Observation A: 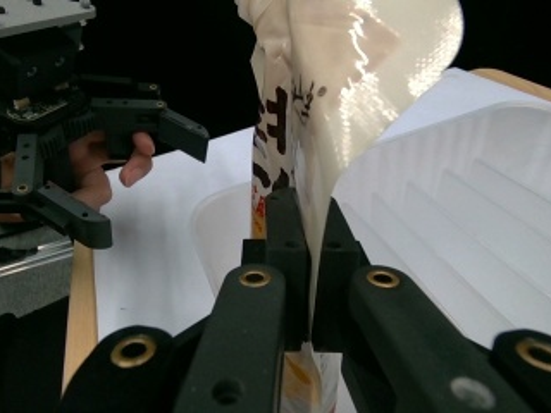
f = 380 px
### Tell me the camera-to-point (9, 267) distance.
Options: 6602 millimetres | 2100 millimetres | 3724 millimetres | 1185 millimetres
1185 millimetres

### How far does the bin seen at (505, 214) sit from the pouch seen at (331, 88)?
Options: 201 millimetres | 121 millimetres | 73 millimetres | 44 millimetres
201 millimetres

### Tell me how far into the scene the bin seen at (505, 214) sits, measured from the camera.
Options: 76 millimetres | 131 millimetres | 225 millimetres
225 millimetres

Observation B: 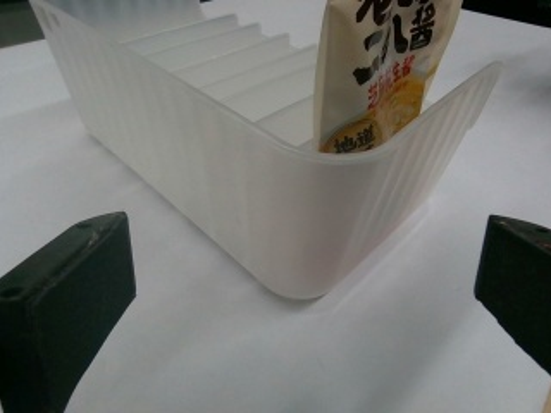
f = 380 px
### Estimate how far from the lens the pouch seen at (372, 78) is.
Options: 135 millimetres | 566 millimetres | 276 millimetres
135 millimetres

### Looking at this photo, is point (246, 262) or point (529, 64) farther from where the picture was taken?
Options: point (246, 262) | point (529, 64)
point (529, 64)

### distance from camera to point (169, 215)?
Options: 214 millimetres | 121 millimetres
214 millimetres

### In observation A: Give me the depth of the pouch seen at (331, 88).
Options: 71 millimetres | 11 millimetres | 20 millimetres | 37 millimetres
71 millimetres

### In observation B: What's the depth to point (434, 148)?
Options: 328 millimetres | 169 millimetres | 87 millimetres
169 millimetres

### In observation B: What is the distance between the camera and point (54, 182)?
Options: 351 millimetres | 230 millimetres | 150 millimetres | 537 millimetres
230 millimetres

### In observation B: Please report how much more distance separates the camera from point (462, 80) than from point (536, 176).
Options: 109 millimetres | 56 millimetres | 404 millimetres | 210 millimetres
109 millimetres

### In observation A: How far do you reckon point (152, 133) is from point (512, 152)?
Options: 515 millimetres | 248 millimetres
248 millimetres

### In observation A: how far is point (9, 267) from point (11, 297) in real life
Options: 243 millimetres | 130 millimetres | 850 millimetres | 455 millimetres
130 millimetres

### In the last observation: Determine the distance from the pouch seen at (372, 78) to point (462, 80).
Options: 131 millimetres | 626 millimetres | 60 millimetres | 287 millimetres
287 millimetres

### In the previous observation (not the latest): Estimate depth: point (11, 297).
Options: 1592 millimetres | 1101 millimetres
1101 millimetres

